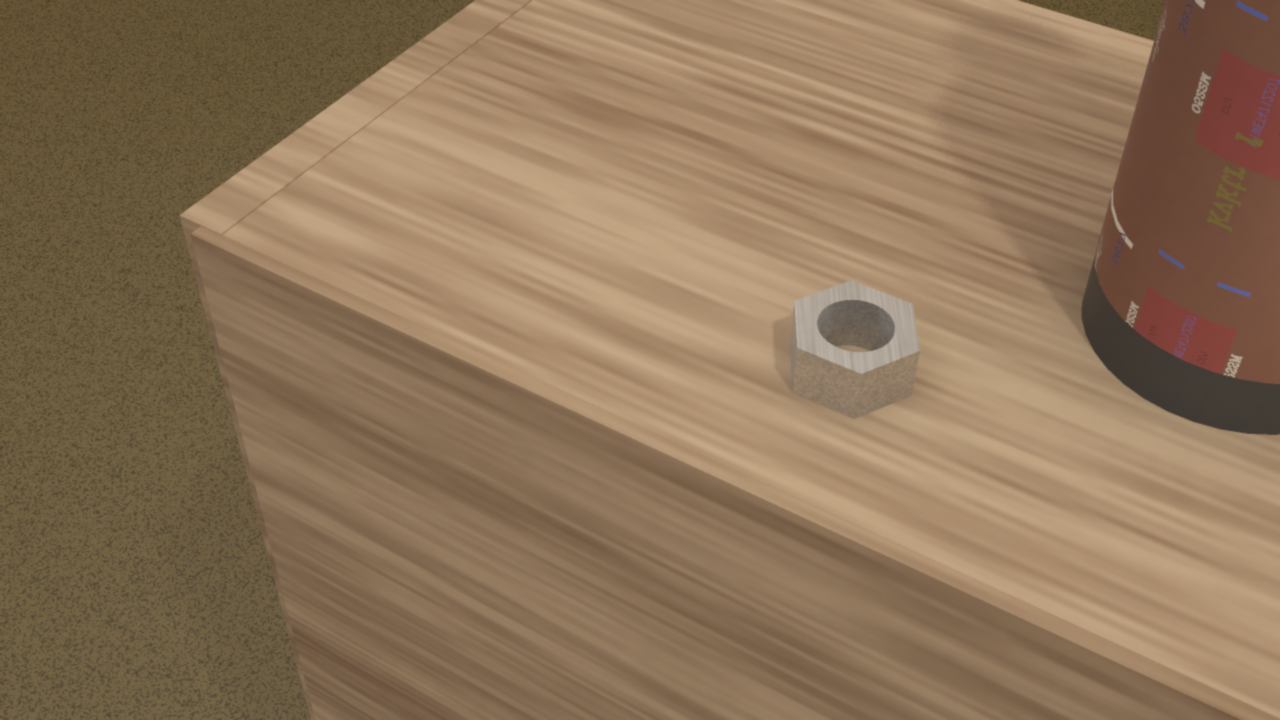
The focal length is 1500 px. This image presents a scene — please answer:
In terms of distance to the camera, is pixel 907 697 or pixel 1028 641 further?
pixel 907 697

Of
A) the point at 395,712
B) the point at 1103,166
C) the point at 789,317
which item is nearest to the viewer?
the point at 789,317

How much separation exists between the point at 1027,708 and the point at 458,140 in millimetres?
200

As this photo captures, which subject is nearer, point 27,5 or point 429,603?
point 429,603

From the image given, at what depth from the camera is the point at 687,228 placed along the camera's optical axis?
0.37 m

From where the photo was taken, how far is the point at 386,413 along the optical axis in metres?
0.36

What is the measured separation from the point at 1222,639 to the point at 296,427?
0.756 feet

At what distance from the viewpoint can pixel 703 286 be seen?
0.35m

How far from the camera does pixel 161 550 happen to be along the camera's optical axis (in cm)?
95.6

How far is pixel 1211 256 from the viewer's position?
0.29 metres

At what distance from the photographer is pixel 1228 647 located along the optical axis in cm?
27.7

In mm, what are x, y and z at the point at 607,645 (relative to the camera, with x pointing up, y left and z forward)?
(-71, 8, 372)

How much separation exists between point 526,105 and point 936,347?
0.443 feet

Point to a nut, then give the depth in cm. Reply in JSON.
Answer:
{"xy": [857, 327], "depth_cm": 33.2}

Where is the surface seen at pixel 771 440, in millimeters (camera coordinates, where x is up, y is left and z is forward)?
(-17, -28, 315)

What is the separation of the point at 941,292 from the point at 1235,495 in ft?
0.26

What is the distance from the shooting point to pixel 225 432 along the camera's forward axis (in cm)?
103.1

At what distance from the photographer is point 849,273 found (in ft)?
1.16
